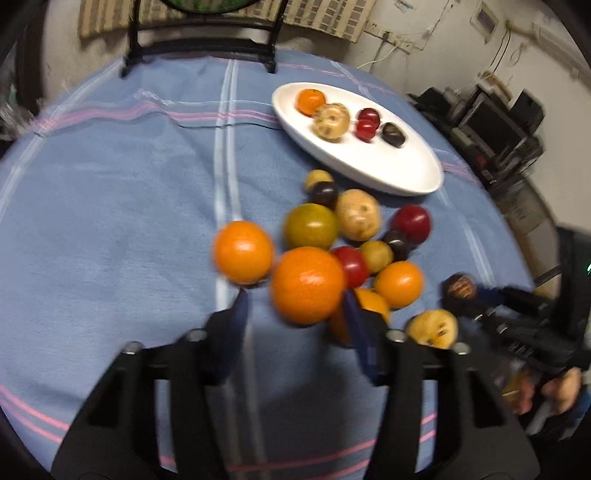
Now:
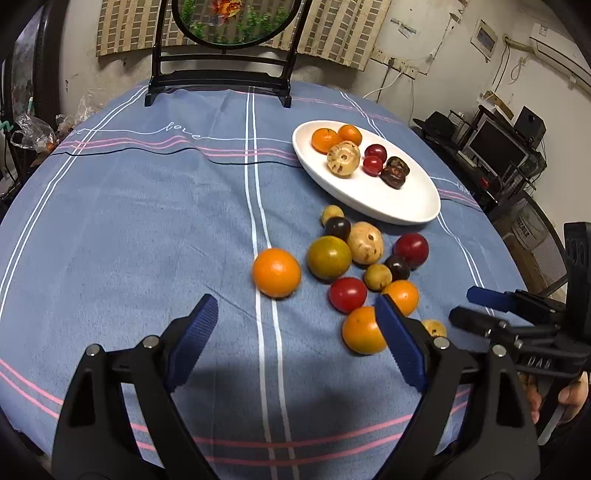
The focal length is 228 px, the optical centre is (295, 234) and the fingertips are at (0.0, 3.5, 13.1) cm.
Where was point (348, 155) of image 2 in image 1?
[336, 116]
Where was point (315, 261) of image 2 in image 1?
[290, 233]
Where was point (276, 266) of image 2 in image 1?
[240, 243]
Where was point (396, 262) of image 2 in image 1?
[395, 238]
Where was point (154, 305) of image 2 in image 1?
[103, 295]
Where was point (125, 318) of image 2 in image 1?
[73, 311]
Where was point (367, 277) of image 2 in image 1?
[362, 256]
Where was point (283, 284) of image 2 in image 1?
[249, 265]
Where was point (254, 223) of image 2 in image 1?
[222, 192]
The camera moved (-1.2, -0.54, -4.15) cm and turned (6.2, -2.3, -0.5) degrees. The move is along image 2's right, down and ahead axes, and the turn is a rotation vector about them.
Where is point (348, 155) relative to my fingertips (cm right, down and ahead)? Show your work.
Same point in image 1: (336, 116)
Lens distortion: too large to triangulate
Estimated depth ~ 29.6 cm
Right of the camera ~ 7.3 cm
Down from the camera ~ -11.0 cm
Offset = (right, down, depth) - fingertips = (7.3, -11.0, 29.6) - (0.0, 3.5, 13.1) = (7.3, -14.5, 16.5) cm
Between the fingers? no
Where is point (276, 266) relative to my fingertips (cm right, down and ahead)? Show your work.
Same point in image 1: (240, 243)
Lens distortion: small
With the camera's turn undone = (240, 243) rotated by (-6.2, 2.3, 0.5) degrees = (249, 267)
Shift in x = 249 - 276 = -27 px
Pixels from centre = 249 - 295 = -46 px
Depth = (focal length * move right - pixels from centre * move ahead) / shift = (228 * (-1.2) - (-46) * (-4.15)) / (-27) = (-273.6 - 190.9) / (-27) = -464.5 / (-27) = 17.2 cm
Right of the camera = (x - centre x) * depth / focal length = (276 - 295) * 17.2 / 228 = -1.4 cm
Down from the camera = (y - centre y) * depth / focal length = (266 - 234) * 17.2 / 228 = 2.4 cm
Offset = (right, down, depth) - fingertips = (-1.4, 2.4, 17.2) - (0.0, 3.5, 13.1) = (-1.4, -1.1, 4.1) cm
Between the fingers? no
